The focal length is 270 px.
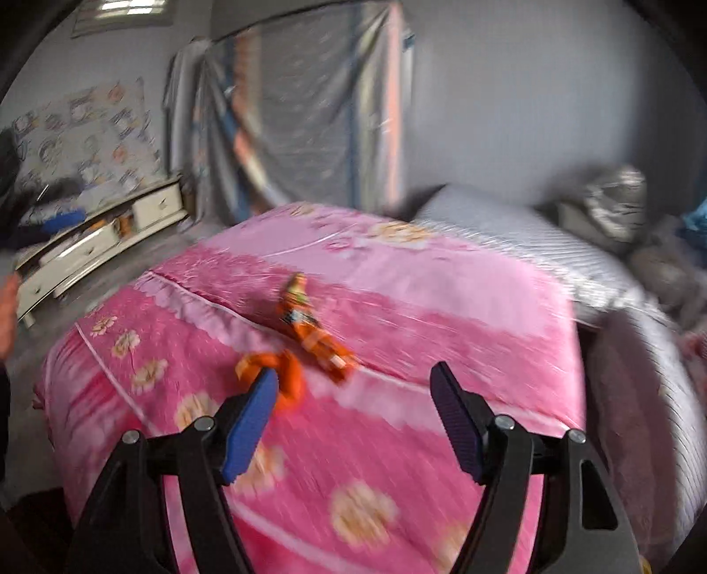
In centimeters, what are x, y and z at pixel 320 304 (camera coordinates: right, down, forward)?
(-4.3, 0.6, 35.9)

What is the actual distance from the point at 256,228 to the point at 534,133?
1745 mm

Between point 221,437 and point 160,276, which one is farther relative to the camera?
point 160,276

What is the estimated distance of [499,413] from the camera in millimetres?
222

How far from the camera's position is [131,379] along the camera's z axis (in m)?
0.23

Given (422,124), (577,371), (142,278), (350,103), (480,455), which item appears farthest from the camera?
(422,124)

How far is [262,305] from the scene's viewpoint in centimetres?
35.0

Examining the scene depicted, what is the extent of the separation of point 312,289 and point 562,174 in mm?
1842

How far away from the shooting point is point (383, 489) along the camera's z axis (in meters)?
0.17

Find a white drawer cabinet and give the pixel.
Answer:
[102, 247]

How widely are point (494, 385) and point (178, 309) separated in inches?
16.39

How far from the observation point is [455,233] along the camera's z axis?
0.89 m

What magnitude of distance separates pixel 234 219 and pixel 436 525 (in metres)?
2.09

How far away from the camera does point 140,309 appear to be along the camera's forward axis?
12.81 inches

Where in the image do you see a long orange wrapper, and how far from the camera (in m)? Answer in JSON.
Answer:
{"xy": [309, 326], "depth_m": 0.277}

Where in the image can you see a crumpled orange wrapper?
[283, 375]

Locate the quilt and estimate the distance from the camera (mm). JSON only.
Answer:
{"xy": [420, 309], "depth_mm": 357}

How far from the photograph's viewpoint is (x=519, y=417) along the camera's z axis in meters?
0.21

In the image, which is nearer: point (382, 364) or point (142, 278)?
point (382, 364)

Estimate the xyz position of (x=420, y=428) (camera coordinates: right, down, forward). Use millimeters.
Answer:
(61, 115, 221)

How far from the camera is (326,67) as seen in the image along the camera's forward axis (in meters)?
1.05
